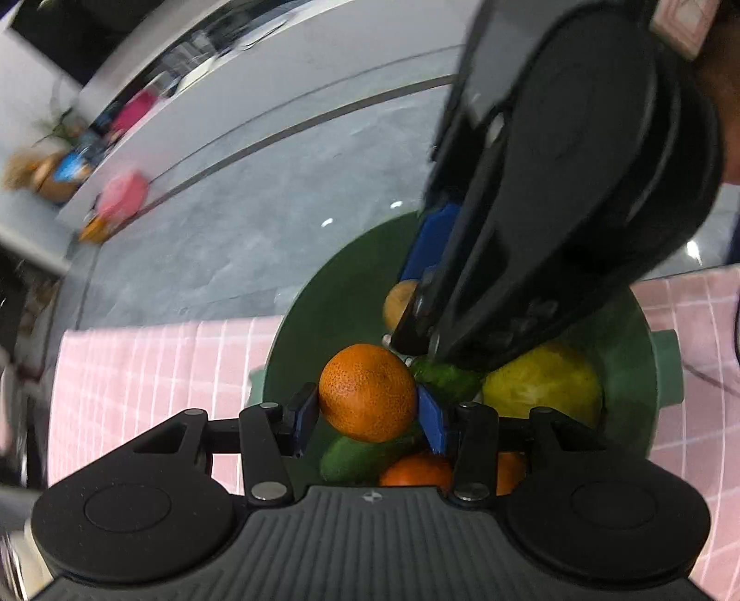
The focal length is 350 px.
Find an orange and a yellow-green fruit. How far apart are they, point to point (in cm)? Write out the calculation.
Orange: at (366, 387), depth ≈ 13.9 cm
Yellow-green fruit: at (553, 376), depth ≈ 12.6 cm
Gap in the image plane ≈ 7.6 cm
Depth gap = 13.9 - 12.6 = 1.3 cm
Distance = sqrt(gap in the image plane^2 + depth gap^2) = sqrt(7.6^2 + 1.3^2) = 7.7 cm
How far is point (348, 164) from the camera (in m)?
0.942
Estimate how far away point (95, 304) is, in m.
1.461
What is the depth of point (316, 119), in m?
1.108
